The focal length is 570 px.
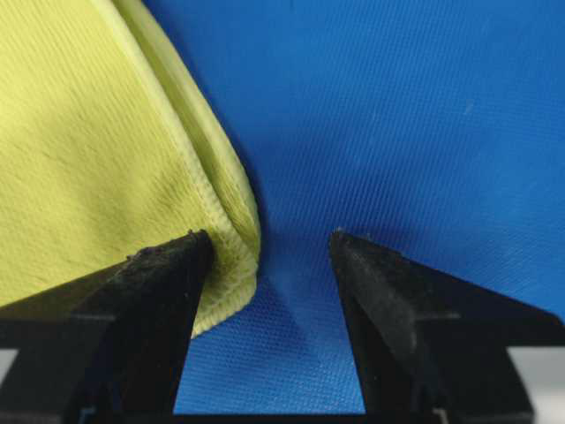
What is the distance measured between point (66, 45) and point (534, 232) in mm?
151

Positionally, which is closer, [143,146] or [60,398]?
[60,398]

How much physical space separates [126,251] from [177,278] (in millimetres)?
47

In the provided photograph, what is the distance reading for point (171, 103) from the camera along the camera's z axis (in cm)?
16.7

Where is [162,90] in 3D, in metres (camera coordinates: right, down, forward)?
(-0.033, -0.037, 0.165)

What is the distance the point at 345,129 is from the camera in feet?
0.58

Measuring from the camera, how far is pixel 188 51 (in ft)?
0.58

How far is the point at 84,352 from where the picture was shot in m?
0.08

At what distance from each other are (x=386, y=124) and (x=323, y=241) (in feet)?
0.13

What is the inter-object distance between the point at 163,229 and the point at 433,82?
93 millimetres

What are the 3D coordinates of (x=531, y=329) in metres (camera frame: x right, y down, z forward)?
(0.036, 0.015, 0.081)

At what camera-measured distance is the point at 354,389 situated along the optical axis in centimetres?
17.0

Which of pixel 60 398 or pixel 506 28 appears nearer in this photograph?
pixel 60 398

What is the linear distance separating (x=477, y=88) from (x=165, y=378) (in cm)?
12.6

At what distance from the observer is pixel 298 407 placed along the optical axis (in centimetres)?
17.0

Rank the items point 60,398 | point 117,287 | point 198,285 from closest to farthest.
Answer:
point 60,398 < point 117,287 < point 198,285

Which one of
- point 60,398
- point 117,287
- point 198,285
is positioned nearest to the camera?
point 60,398

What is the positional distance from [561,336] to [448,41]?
4.85 inches

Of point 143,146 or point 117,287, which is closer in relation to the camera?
point 117,287

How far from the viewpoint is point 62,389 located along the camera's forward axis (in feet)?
0.25

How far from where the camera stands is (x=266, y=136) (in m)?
0.18

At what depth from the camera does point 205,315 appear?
0.535 feet

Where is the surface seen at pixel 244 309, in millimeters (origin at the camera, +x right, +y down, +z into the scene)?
(-10, 27, 172)
